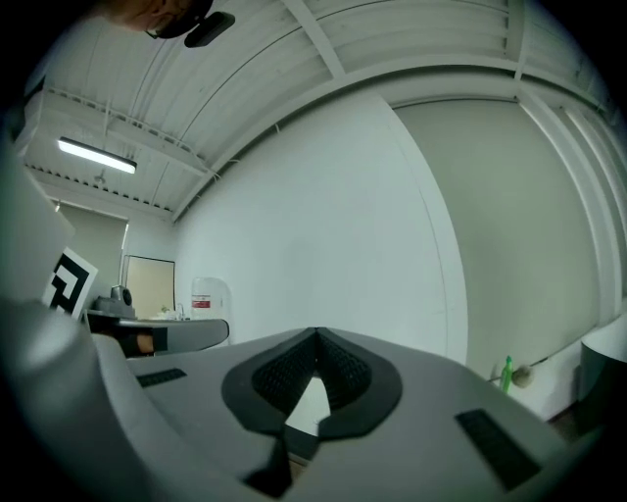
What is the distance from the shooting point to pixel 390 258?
614 mm

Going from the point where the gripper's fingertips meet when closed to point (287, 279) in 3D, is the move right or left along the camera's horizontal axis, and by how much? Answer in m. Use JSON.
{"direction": "left", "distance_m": 0.160}

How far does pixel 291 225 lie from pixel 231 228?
2.487 ft

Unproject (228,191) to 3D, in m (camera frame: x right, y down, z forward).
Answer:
(-1.018, -0.705, 1.516)

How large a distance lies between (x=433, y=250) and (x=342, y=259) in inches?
16.46

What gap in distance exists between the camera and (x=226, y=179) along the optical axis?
5.371 ft

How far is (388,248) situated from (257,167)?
1419 millimetres

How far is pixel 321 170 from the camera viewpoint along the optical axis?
0.891m

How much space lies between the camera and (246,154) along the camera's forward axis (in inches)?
59.79

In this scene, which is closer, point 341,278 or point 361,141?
point 341,278

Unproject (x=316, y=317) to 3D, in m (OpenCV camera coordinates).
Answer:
(0.008, 0.344, 0.734)

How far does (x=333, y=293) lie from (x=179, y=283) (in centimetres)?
282.3

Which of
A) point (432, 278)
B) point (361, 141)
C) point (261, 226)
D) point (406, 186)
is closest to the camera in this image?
point (432, 278)

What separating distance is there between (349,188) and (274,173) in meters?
0.715

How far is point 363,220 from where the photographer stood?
0.703 metres

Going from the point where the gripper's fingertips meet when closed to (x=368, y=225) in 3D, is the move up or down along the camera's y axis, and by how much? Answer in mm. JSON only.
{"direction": "up", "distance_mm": 177}

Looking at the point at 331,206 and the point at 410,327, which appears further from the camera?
the point at 331,206

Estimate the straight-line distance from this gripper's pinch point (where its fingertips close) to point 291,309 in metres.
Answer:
0.776

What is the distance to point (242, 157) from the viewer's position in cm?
156.0

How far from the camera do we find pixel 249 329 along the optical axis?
96.6cm

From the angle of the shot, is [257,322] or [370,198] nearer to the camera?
[370,198]

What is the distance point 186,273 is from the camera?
73.46 inches

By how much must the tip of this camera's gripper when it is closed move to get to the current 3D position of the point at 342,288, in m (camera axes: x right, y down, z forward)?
(0.138, 0.128, 0.590)

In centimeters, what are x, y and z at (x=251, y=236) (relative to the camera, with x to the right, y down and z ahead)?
(-51.2, -11.8, 111.8)

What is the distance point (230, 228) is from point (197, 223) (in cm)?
120.9

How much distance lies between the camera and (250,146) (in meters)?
1.500

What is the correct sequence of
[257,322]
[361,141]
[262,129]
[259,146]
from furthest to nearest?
[259,146], [262,129], [257,322], [361,141]
